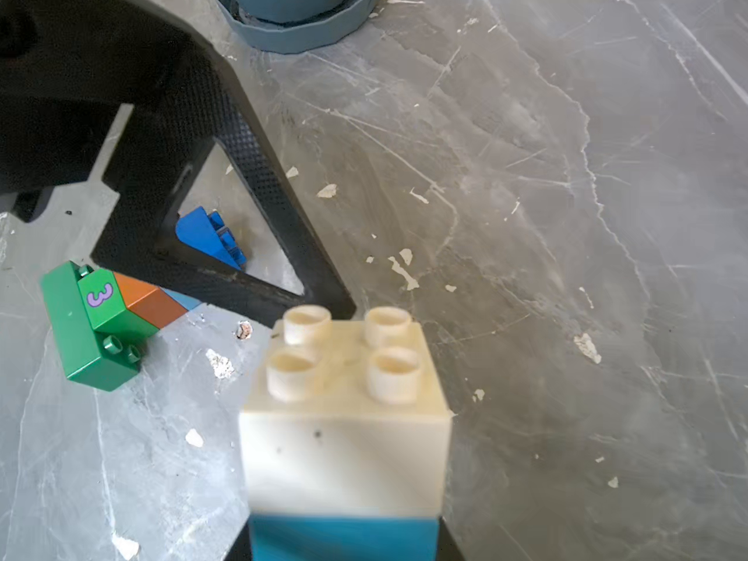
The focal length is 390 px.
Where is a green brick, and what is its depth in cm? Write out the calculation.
Location: (99, 361)
Edge pixels: (41, 277), (118, 387)
Span in the image = √((118 − 41)² + (387 − 277)²) = 134 px
Actual span ≈ 6.9 cm
Distance from the camera = focal length × actual span ÷ span in the image = 390 × 6.9 ÷ 134 = 20.1 cm
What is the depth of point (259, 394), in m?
0.064
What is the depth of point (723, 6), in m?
0.271
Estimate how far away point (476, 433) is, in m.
0.191
